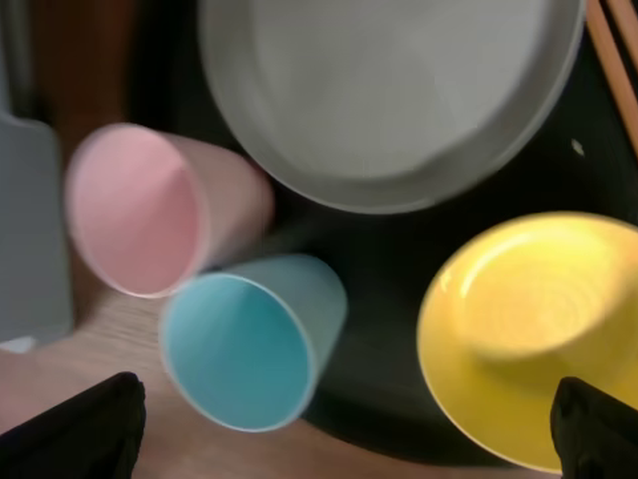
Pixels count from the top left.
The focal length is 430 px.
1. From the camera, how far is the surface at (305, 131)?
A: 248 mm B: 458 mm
A
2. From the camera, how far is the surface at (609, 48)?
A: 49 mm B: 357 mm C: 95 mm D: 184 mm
D
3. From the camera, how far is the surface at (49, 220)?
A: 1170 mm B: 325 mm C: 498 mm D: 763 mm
B
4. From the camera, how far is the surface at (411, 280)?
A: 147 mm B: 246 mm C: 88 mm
B
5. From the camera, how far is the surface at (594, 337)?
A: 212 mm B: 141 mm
A
